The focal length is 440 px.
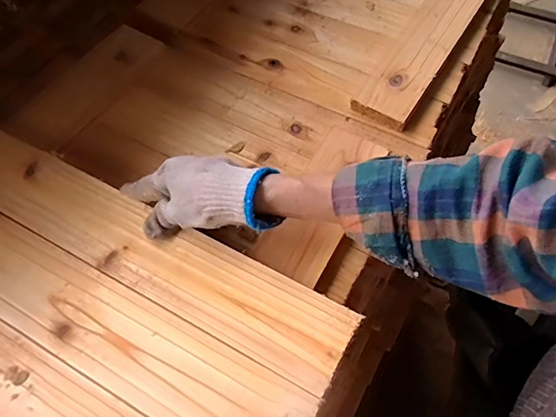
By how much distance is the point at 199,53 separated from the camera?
0.59 metres

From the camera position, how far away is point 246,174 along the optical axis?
393 millimetres

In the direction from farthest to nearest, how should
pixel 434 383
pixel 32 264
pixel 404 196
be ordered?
1. pixel 434 383
2. pixel 32 264
3. pixel 404 196

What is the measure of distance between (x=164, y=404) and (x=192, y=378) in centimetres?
2.6

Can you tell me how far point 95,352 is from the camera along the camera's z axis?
406mm

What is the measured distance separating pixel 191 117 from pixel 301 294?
27.2 cm

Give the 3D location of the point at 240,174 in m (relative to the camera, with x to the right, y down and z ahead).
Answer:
(-0.031, -0.032, 0.394)

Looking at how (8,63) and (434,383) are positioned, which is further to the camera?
(434,383)

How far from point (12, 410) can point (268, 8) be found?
0.54 m

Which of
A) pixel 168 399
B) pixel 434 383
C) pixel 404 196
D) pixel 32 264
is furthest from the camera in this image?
pixel 434 383

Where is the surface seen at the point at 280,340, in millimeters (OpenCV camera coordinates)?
(5, 109, 385)

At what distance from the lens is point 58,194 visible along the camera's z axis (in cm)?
48.0

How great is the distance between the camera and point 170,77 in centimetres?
57.9

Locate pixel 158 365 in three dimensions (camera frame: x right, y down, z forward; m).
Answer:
(-0.095, 0.127, 0.394)

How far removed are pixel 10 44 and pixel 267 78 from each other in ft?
1.08

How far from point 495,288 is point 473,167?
3.83 inches

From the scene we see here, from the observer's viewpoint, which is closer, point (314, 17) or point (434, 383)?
point (314, 17)

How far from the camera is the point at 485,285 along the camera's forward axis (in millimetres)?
333

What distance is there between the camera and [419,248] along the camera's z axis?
34.8 cm

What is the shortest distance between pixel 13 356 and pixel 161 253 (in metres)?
0.14

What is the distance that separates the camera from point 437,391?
5.757 feet

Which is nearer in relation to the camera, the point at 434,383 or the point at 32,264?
the point at 32,264

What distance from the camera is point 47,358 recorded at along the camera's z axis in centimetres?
41.0
